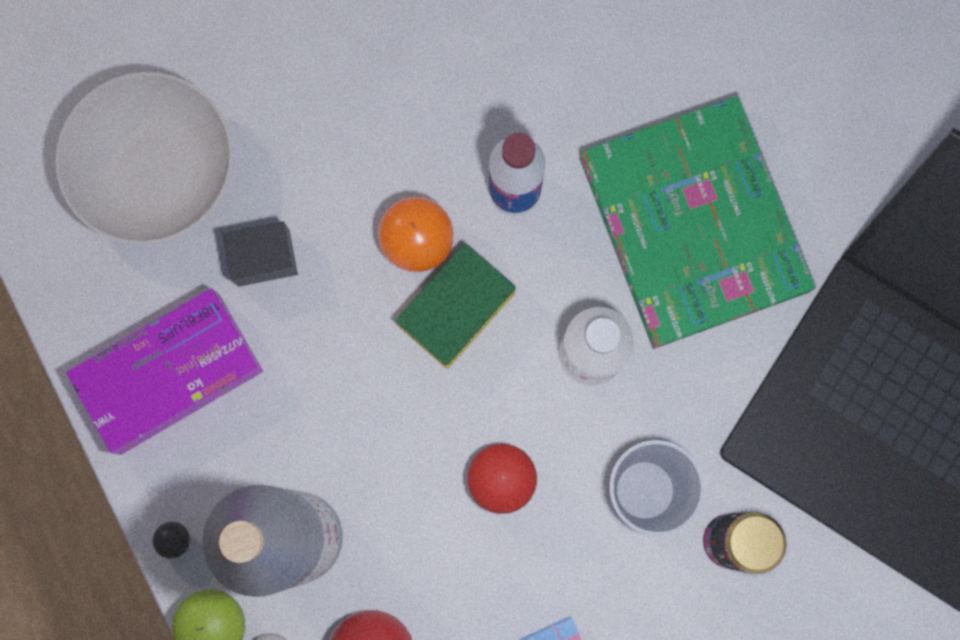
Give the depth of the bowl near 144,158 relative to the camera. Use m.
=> The camera is 1.36 m from the bowl near 144,158.
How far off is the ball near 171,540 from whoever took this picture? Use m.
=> I'd say 1.27 m.
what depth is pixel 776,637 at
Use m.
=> Approximately 1.29 m.
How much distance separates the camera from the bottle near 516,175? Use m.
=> Estimated at 1.23 m.
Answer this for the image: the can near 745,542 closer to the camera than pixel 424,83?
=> yep
